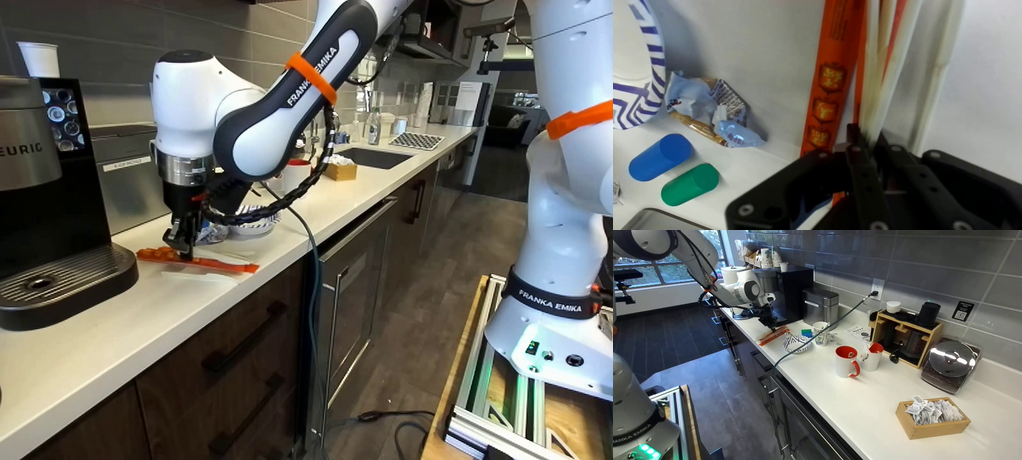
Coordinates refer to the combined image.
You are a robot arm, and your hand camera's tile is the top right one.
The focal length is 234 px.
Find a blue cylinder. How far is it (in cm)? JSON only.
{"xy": [661, 156], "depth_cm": 21.5}
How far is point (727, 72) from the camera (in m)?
0.19
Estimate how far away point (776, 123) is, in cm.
20.9
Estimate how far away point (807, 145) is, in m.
0.20
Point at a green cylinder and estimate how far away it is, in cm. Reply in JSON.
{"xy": [689, 185], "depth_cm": 23.0}
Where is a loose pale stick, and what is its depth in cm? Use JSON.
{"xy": [938, 67], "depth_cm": 15.8}
